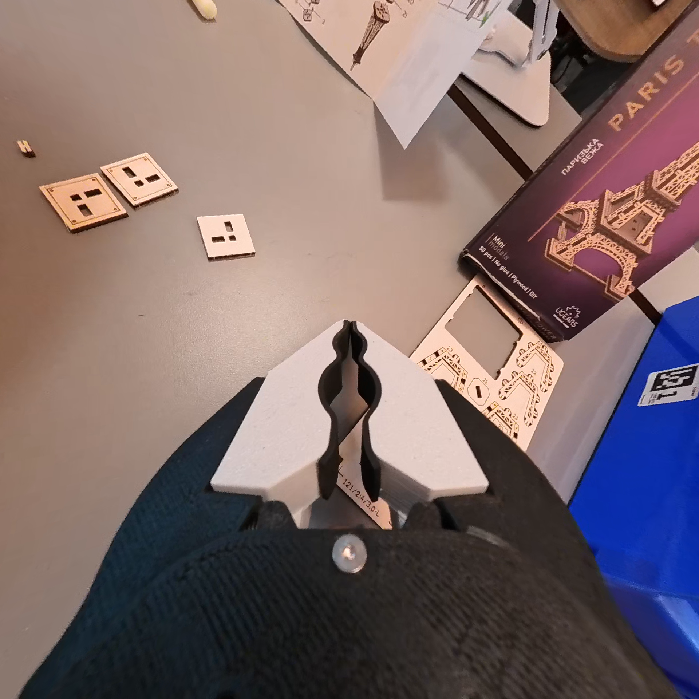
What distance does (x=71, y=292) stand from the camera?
0.391ft

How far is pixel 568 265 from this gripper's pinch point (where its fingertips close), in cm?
14.5

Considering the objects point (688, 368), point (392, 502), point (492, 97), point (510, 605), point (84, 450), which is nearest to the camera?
point (510, 605)

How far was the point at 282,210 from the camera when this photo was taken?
16.5 centimetres

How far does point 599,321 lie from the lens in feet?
0.792

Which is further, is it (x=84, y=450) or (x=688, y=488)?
(x=688, y=488)

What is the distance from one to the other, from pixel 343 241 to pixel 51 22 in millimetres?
178

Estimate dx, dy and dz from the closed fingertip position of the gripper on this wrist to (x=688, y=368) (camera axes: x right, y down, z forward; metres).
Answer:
(0.231, 0.027, 0.047)

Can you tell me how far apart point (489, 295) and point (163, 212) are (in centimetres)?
19.7

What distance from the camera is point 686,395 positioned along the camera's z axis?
184mm

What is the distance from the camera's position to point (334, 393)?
10.9 cm

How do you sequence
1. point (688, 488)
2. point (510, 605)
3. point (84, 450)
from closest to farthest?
point (510, 605), point (84, 450), point (688, 488)

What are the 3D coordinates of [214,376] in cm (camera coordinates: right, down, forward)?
(-5.9, 1.2, 13.0)

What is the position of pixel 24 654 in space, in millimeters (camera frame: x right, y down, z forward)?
(-99, 93, 89)

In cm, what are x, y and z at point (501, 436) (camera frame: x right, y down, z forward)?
(3.9, 2.2, 7.5)

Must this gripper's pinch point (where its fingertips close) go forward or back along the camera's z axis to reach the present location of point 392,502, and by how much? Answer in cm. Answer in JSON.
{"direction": "back", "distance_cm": 7.9}

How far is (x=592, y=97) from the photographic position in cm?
125.9

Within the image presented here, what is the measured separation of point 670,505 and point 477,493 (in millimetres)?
150

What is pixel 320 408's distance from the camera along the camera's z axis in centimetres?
8.3

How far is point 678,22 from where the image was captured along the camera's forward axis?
0.142 metres

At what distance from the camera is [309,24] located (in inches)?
8.10

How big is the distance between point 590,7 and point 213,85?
8.72 inches

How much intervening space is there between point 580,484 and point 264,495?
21.0cm

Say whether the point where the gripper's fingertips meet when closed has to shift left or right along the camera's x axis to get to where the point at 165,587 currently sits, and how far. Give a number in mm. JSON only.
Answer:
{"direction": "left", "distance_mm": 29}

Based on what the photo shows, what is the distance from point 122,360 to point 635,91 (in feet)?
0.914

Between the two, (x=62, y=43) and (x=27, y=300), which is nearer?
(x=27, y=300)
